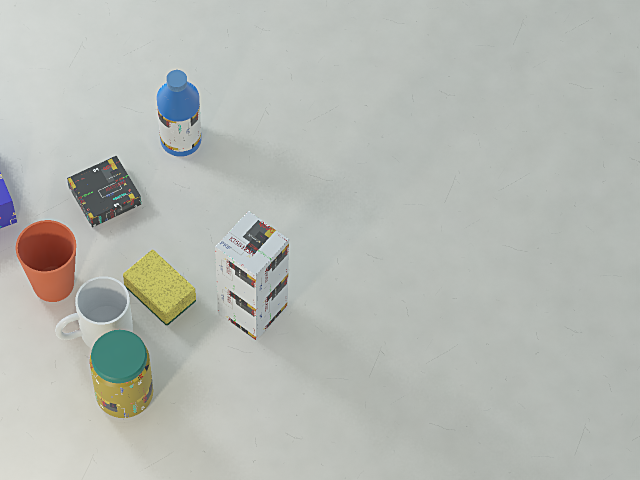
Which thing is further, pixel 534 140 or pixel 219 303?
pixel 534 140

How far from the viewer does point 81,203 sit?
2.931 metres

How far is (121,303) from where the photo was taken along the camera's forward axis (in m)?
2.852

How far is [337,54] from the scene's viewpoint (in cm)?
310.0

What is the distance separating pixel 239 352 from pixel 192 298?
10.5 centimetres

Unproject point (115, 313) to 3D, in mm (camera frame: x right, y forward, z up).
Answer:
(-296, 2870, -106)

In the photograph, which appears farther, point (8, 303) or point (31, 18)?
point (31, 18)

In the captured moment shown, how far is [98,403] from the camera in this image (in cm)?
279.3

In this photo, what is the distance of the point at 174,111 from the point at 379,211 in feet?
1.121

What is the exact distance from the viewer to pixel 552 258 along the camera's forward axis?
2.936 metres

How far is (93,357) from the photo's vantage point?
269.8cm

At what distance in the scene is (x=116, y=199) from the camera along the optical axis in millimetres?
2933

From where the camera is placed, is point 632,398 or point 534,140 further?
point 534,140

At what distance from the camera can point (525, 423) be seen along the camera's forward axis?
2.808 meters

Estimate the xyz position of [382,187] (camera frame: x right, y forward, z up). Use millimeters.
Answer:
(94, 2987, 79)

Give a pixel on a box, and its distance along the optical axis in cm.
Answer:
(104,191), 293.9 cm

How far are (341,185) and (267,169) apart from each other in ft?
0.377

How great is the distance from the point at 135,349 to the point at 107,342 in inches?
1.57
